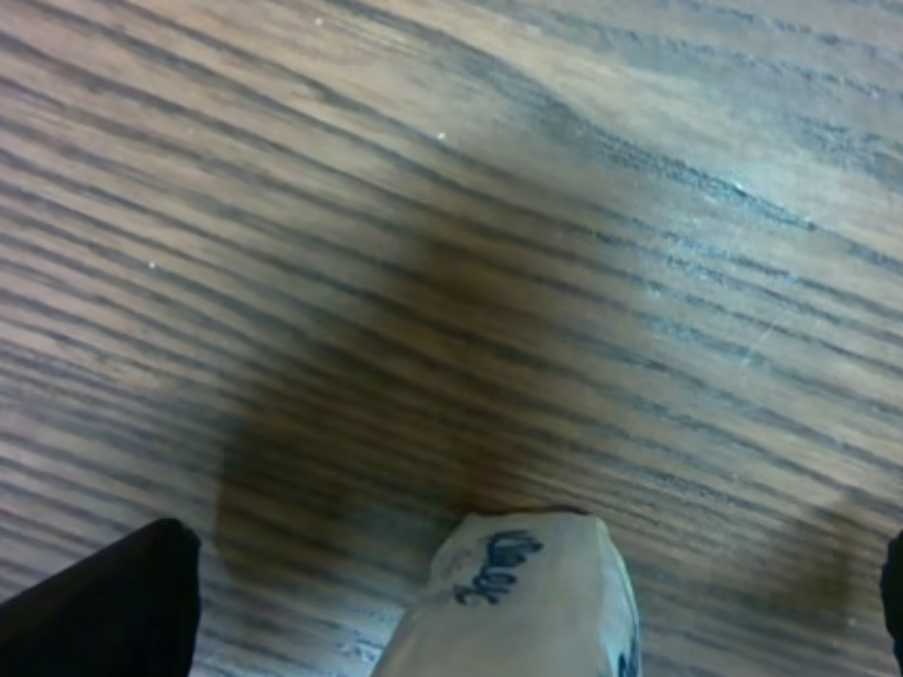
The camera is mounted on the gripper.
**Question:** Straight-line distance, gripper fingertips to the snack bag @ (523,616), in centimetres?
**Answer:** 1.6 centimetres

